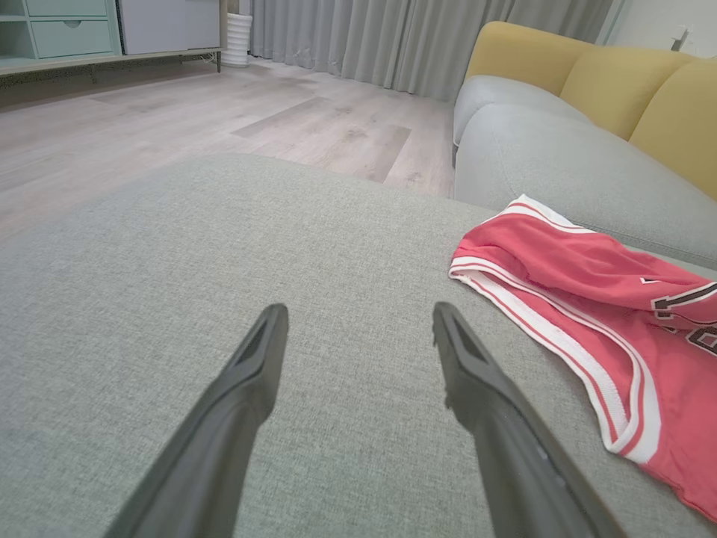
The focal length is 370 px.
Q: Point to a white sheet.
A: I don't see the white sheet anywhere in the frame.
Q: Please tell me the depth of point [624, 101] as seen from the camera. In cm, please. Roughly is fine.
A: About 150 cm.
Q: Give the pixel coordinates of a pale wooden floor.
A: [104, 127]
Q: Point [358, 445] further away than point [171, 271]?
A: No.
